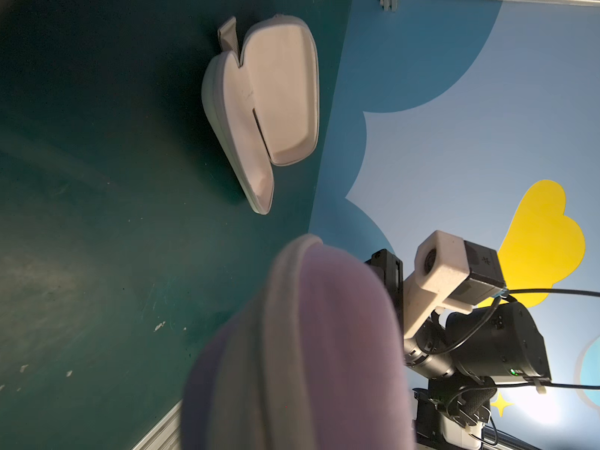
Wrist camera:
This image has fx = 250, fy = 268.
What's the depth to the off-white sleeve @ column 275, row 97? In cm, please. About 30.4cm from the camera.
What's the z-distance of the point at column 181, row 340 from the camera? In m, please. 0.300m.
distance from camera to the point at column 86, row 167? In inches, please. 6.8in or so.
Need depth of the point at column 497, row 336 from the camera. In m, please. Estimated at 0.231m.
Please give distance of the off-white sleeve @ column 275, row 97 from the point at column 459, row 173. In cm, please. Around 50.2cm, point to point.
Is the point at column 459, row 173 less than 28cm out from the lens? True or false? False
